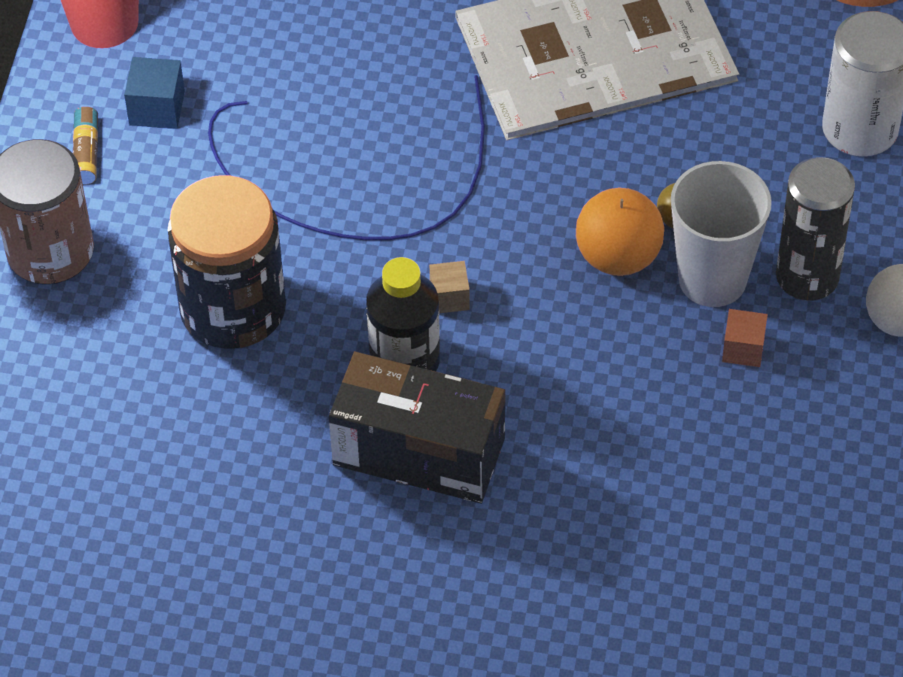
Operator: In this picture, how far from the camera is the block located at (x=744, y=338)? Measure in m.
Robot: 2.4 metres
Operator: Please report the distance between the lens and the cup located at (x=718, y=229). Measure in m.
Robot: 2.5 metres
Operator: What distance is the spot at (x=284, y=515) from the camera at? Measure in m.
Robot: 2.3 metres
